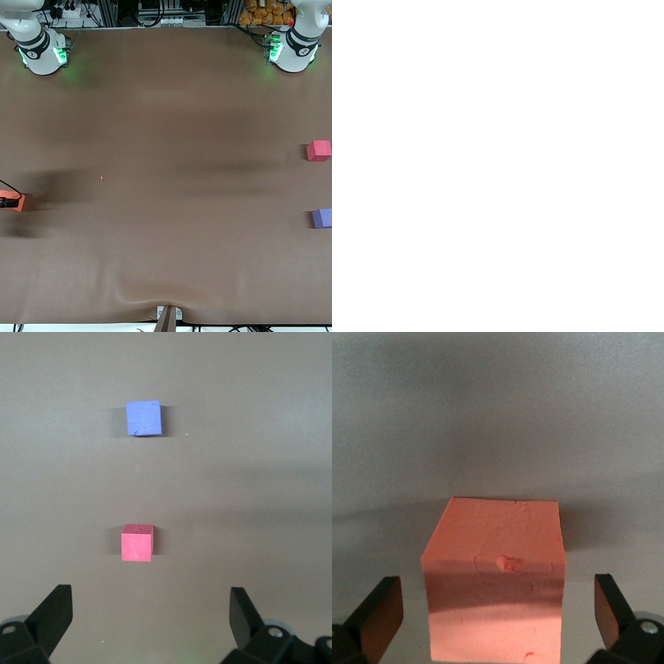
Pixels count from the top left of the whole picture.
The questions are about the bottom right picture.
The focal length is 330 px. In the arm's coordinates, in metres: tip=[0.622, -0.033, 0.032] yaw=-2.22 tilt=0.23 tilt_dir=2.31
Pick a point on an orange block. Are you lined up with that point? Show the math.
Orange block: at (492, 580)
Going straight down, the gripper lands at: (498, 581)
Gap right in the picture ≈ -0.001 m
Gap up in the picture ≈ 0.019 m
Picture right, in the arm's axes = (cos(yaw), sin(yaw)) = (cos(-2.22), sin(-2.22)) = (-0.605, -0.797)
Picture up, in the arm's axes = (-sin(yaw), cos(yaw)) = (0.797, -0.605)
Move = gap right × picture right + gap up × picture up = -0.001 × (-0.605, -0.797) + 0.019 × (0.797, -0.605) = (0.016, -0.011) m
New position = tip + move = (0.622, -0.033) + (0.016, -0.011) = (0.638, -0.044) m
Distance to move = √(0.016² + (-0.011)²) = 0.019 m
Lined up (within 0.02 m)? 0.019 < 0.02, so yes
